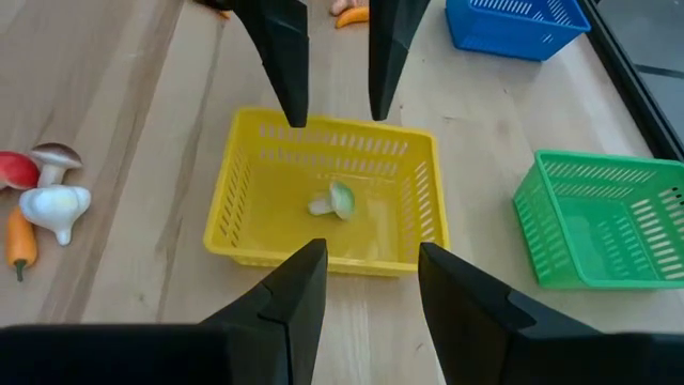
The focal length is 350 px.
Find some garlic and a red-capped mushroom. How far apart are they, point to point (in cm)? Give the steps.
Garlic: at (53, 204), depth ≈ 21.9 cm
Red-capped mushroom: at (19, 172), depth ≈ 23.7 cm
Offset in the image plane ≈ 4.4 cm
Depth offset = 23.7 - 21.9 = 1.8 cm
Straight-line distance = √(offset in the image plane² + depth offset²) = √(4.4² + 1.8²) = 4.8 cm
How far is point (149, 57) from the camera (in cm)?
33.2
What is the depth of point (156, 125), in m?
0.297
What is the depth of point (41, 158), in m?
0.245
